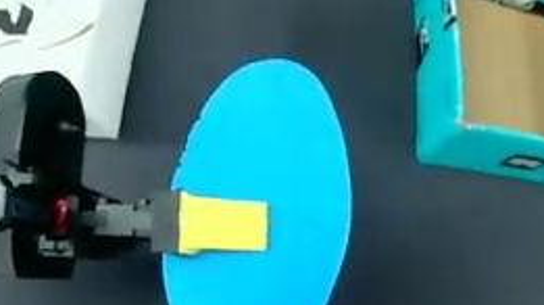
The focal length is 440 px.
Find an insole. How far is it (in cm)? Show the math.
Location: (265, 136)
Opposite edges: (164, 280), (326, 301)
Size in pixels = √((326 − 164)² + (301 − 280)²) = 163 px
Actual size ≈ 7.7 cm
Distance = focal length × actual size / size in pixels = 440 × 7.7 / 163 = 20.8 cm
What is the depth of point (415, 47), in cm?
58.2
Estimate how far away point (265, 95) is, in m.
0.219
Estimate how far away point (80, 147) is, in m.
0.249
